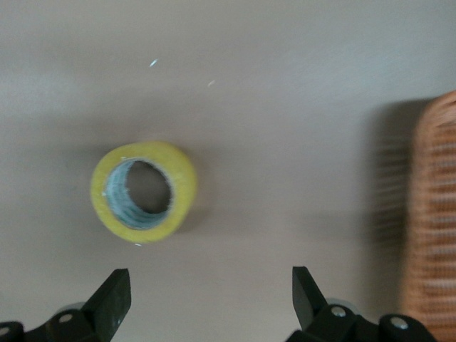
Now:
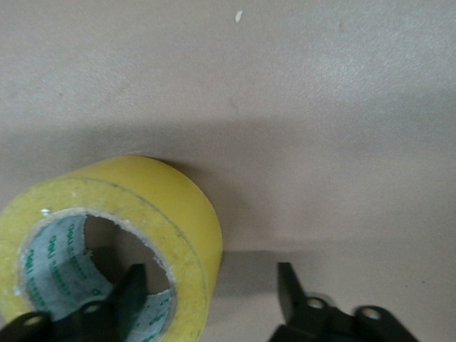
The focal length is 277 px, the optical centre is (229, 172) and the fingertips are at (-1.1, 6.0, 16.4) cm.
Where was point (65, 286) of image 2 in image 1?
[118, 200]
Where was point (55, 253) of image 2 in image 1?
[116, 183]
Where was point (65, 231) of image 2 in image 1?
[122, 173]
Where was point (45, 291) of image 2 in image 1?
[112, 198]
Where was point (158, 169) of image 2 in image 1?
[172, 146]
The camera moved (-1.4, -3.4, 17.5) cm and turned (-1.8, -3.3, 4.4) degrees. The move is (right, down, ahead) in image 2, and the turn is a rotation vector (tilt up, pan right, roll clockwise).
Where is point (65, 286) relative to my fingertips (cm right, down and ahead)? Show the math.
Same point in image 1: (118, 200)
Lens distortion: small
Without the rotation = (118, 200) rotated by (1.8, 3.3, -4.4) degrees = (138, 198)
Disparity in y = 198 - 286 = -88 px
Pixels from centre = 198 - 172 = 26 px
Depth = (focal length * move down - pixels from centre * move ahead) / disparity = (277 * (-3.4) - 26 * 17.5) / (-88) = (-941.8 - 455) / (-88) = -1396.8 / (-88) = 15.9 cm
Right of the camera ≈ -9.6 cm
Down from the camera ≈ 6.7 cm
From the fingertips = (right, down, depth) - fingertips = (-9.6, 6.7, 15.9) - (-1.1, 6.0, 16.4) = (-8.5, 0.7, -0.5) cm
Between the fingers? no
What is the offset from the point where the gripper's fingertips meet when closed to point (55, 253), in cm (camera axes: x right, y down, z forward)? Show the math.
Same point in image 1: (116, 183)
Lens distortion: small
Without the rotation = (116, 183) rotated by (1.8, 3.3, -4.4) degrees = (135, 182)
Disparity in x = 135 - 55 = 80 px
Pixels from centre = 135 - 229 = -94 px
Depth = (focal length * move right - pixels from centre * move ahead) / disparity = (277 * (-1.4) - (-94) * 17.5) / 80 = (-387.8 - (-1645)) / 80 = 1257.2 / 80 = 15.7 cm
Right of the camera ≈ -10.1 cm
Down from the camera ≈ 4.6 cm
From the fingertips = (right, down, depth) - fingertips = (-10.1, 4.6, 15.7) - (-1.1, 6.0, 16.4) = (-9.0, -1.4, -0.7) cm
Between the fingers? no
